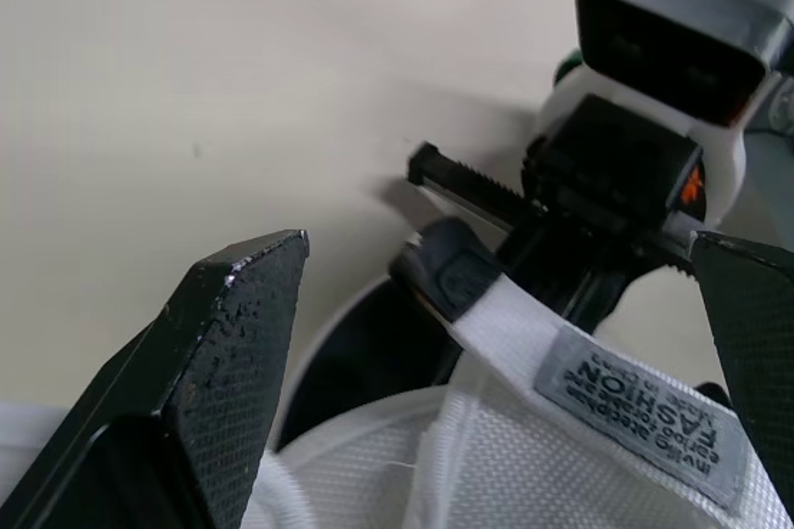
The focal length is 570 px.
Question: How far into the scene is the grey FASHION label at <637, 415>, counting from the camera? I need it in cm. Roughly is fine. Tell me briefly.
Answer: Roughly 11 cm from the viewpoint.

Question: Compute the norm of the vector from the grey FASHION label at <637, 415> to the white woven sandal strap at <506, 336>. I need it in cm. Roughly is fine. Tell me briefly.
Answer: It comes to 3 cm.

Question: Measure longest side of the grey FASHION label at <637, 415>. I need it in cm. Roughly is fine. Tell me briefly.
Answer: Around 4 cm, longest side.

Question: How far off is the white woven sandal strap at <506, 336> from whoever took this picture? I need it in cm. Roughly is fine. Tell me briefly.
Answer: It's 11 cm away.

